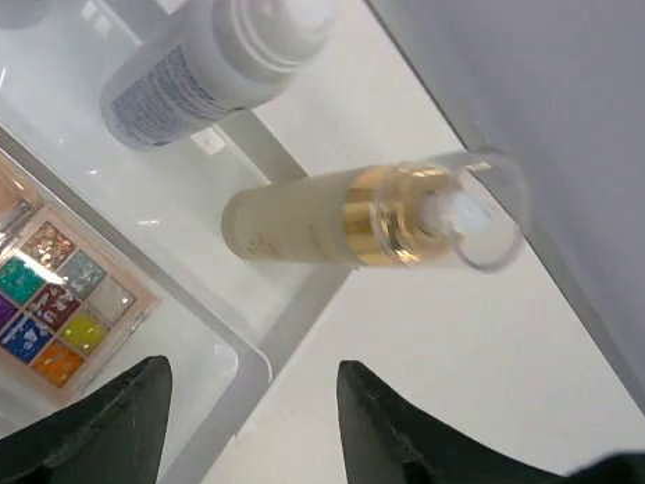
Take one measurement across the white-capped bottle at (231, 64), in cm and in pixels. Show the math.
Physical span ≈ 4.3 cm
Edge pixels: (176, 10), (268, 101)
Span in the image = √((268 - 176)² + (101 - 10)²) = 129 px
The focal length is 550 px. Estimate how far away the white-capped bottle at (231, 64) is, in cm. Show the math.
Distance from the camera = focal length · physical span / span in the image = 550 · 4.3 / 129 = 18.3 cm
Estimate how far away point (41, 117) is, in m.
0.26
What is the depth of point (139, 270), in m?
0.28
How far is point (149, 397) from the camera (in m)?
0.13
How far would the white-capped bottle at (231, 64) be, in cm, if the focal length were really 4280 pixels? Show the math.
Distance from the camera = focal length · physical span / span in the image = 4280 · 4.3 / 129 = 142.7 cm
